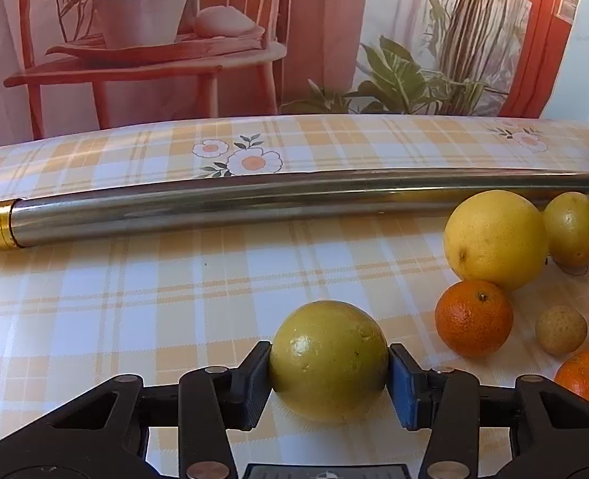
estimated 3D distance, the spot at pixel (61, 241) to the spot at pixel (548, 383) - 24.5 centimetres
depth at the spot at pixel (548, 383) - 8.1 centimetres
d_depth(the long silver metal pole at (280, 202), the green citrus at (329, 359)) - 10.5 centimetres
